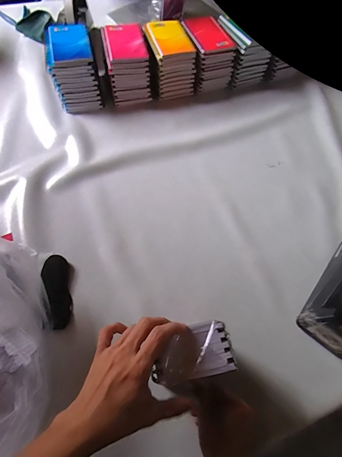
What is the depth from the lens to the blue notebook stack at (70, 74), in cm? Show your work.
Opposite edges: (62, 24), (80, 113)
Physical span parallel to the image plane ≈ 21.4 cm
Apparent span = sqrt((80 - 62)^2 + (113 - 24)^2) = 91 px
Focal length ≈ 260 px
Distance from the camera = focal length * physical span / apparent span = 260 * 21.4 / 91 = 61.1 cm
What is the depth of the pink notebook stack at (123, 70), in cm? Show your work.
Opposite edges: (121, 24), (136, 104)
Physical span parallel to the image plane ≈ 19.7 cm
Apparent span = sqrt((136 - 121)^2 + (104 - 24)^2) = 81 px
Distance from the camera = focal length * physical span / apparent span = 260 * 19.7 / 81 = 63.2 cm
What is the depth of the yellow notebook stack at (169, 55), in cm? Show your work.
Opposite edges: (164, 21), (183, 97)
Physical span parallel to the image plane ≈ 19.6 cm
Apparent span = sqrt((183 - 164)^2 + (97 - 21)^2) = 78 px
Distance from the camera = focal length * physical span / apparent span = 260 * 19.6 / 78 = 65.3 cm
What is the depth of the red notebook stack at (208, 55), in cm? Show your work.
Opposite edges: (205, 16), (220, 89)
Physical span parallel to the image plane ≈ 19.3 cm
Apparent span = sqrt((220 - 205)^2 + (89 - 16)^2) = 75 px
Distance from the camera = focal length * physical span / apparent span = 260 * 19.3 / 75 = 66.9 cm
